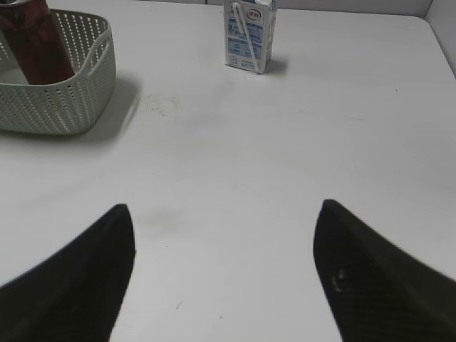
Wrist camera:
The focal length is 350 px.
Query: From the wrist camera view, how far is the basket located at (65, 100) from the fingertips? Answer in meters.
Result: About 0.312 m.
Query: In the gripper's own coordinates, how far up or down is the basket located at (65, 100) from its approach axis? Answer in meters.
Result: Down 0.024 m.
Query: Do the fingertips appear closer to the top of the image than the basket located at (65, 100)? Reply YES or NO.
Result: NO.
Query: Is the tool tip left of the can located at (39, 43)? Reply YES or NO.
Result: NO.
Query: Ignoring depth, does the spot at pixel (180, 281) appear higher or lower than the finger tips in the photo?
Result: Lower.
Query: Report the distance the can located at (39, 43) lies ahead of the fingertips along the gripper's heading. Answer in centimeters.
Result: About 29.6 cm.
